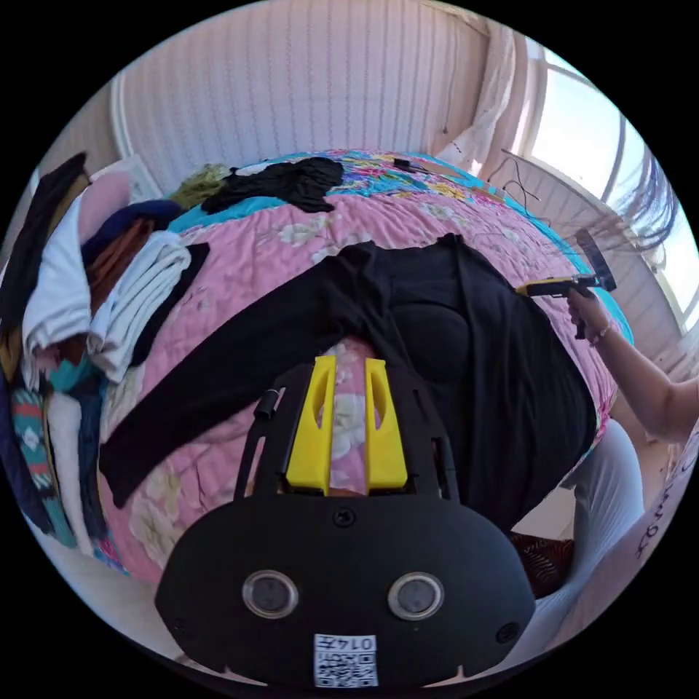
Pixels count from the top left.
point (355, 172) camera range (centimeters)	78.4
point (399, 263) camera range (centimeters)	41.5
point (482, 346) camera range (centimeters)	30.0
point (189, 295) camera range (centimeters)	35.3
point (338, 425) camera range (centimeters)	25.0
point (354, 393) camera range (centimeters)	27.1
